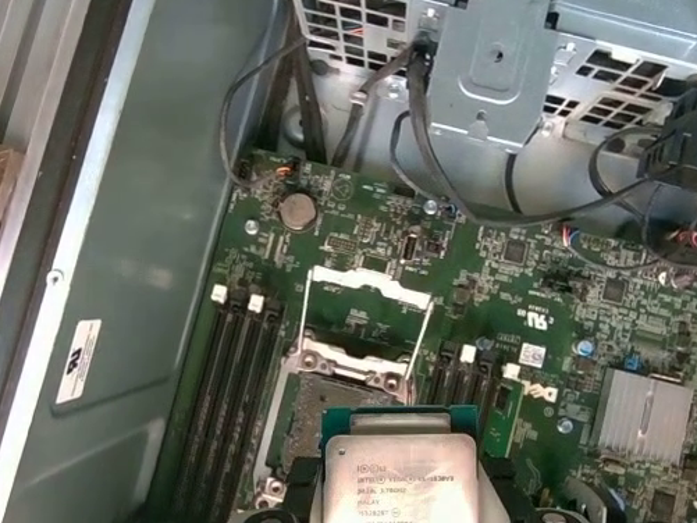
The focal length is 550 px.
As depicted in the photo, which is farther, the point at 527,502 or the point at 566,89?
the point at 566,89

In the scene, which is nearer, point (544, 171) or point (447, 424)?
point (447, 424)

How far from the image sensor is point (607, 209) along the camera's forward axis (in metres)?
0.314

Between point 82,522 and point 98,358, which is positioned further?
point 82,522

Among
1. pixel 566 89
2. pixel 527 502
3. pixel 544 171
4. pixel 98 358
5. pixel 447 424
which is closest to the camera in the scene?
pixel 527 502

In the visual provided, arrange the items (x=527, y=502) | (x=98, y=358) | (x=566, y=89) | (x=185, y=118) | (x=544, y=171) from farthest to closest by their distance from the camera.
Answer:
(x=544, y=171)
(x=566, y=89)
(x=185, y=118)
(x=98, y=358)
(x=527, y=502)

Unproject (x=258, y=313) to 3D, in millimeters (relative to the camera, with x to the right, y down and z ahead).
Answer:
(-48, 28, 298)

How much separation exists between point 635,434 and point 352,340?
0.518 ft

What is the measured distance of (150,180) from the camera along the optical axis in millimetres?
223

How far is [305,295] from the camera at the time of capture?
30.8 cm

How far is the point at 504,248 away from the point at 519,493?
19.4 centimetres

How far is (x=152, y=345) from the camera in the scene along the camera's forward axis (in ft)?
0.871

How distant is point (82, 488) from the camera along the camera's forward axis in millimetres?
238

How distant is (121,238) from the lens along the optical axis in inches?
8.32

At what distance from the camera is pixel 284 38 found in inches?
12.72

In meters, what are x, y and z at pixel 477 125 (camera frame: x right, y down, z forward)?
(0.054, -0.057, 0.229)

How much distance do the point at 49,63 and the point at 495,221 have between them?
0.968 feet

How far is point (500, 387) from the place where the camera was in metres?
0.286

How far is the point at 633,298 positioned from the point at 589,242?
0.128 ft

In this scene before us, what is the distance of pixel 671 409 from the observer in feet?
0.931

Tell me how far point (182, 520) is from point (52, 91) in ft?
0.893

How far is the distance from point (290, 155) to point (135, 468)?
7.40 inches

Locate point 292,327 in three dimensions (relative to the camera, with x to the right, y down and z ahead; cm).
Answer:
(-3.1, 3.7, 30.8)
